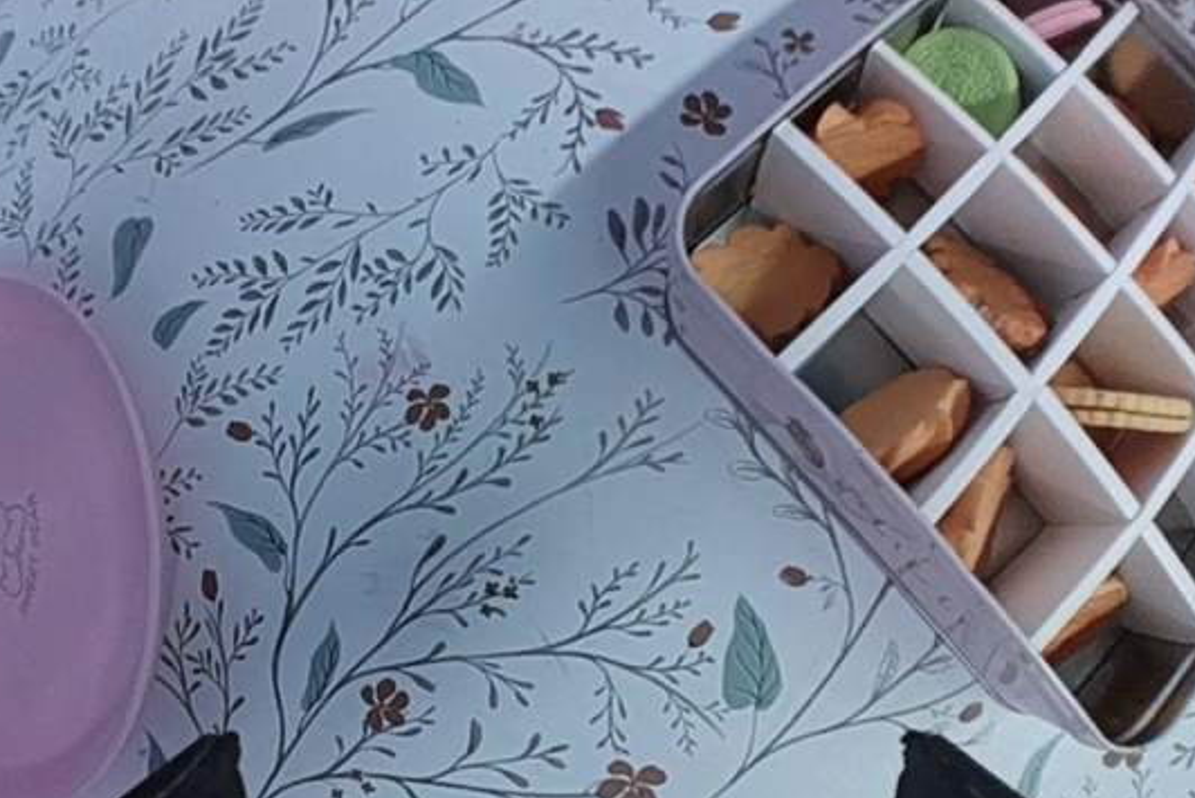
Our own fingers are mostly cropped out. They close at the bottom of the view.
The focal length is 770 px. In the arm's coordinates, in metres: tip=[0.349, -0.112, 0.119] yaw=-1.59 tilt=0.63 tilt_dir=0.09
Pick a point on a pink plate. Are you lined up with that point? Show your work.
Pink plate: at (7, 522)
Where the gripper would land if lowered vertically: (606, 656)
Offset right in the picture ≈ -0.217 m
Offset up in the picture ≈ 0.032 m
Picture right, in the arm's axes = (cos(yaw), sin(yaw)) = (cos(-1.59), sin(-1.59)) = (-0.019, -1.000)
Picture up, in the arm's axes = (-sin(yaw), cos(yaw)) = (1.000, -0.019)
Move = offset right * picture right + offset up * picture up = -0.217 * (-0.019, -1.000) + 0.032 * (1.000, -0.019) = (0.036, 0.216) m
New position = tip + move = (0.349, -0.112) + (0.036, 0.216) = (0.385, 0.104) m
Distance to move = sqrt(0.036^2 + 0.216^2) = 0.219 m
Lined up (within 0.02 m)? 0.219 >= 0.02, so no
